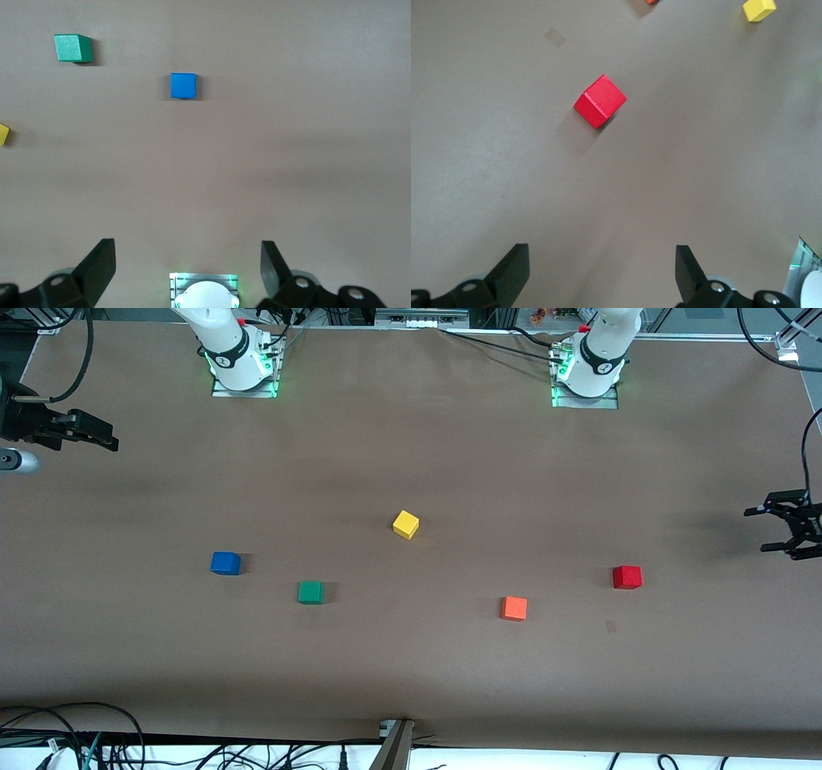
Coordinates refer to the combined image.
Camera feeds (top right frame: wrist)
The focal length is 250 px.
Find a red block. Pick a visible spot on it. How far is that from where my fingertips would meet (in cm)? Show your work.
Where the fingertips would meet: at (603, 250), depth ≈ 16.4 cm
Red block: at (600, 101), depth ≈ 34.2 cm
Ahead = object depth - fingertip depth = 34.2 - 16.4 = 17.8 cm
Right of the fingertips ≈ -1.5 cm
Down from the fingertips ≈ -13.9 cm
Total distance = sqrt(ahead^2 + right^2 + down^2) = sqrt(17.8^2 + (-1.5)^2 + (-13.9)^2) = 22.6 cm
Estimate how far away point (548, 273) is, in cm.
31.3
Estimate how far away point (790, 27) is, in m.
0.752
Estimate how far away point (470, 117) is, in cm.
31.1
